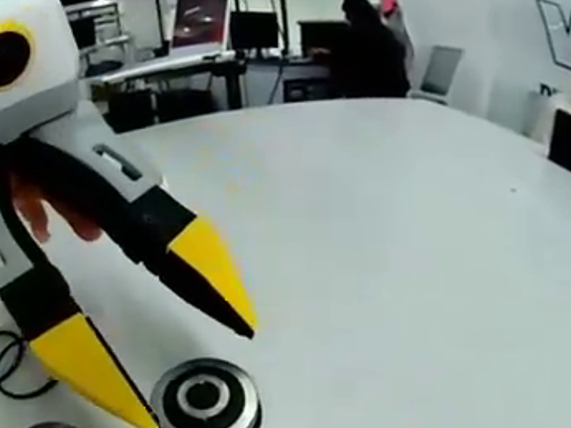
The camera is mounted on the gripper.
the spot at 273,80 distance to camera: 202 cm
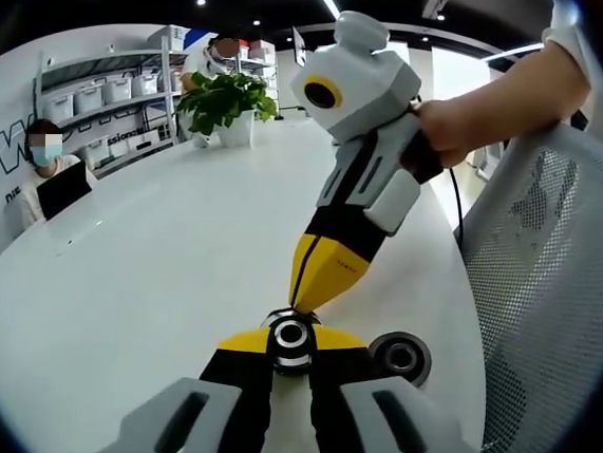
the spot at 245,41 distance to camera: 341 cm
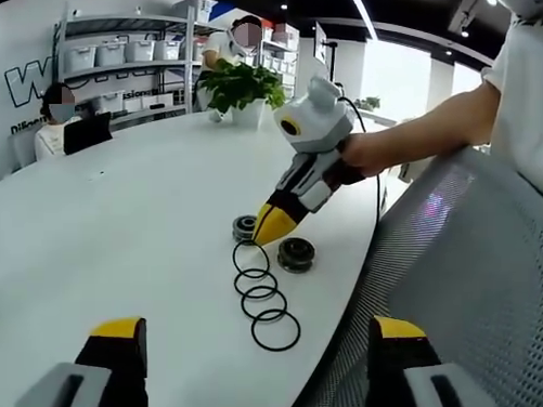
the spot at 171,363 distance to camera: 14 cm
